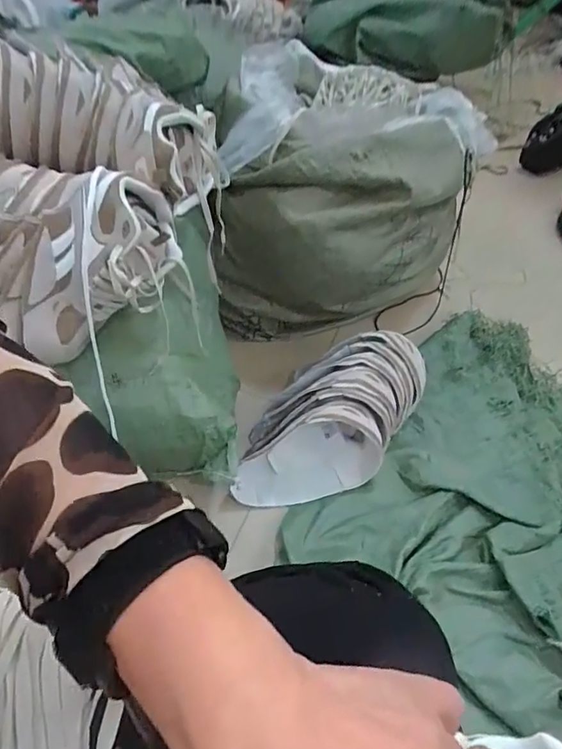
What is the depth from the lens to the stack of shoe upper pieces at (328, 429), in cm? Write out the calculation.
Opposite edges: (403, 334), (259, 507)
Actual size across the view ≈ 38.3 cm
Size in the image = √((403 - 259)² + (507 - 334)²) = 225 px
Focal length ≈ 500 px
Depth = focal length · actual size / size in the image = 500 · 38.3 / 225 = 85.1 cm
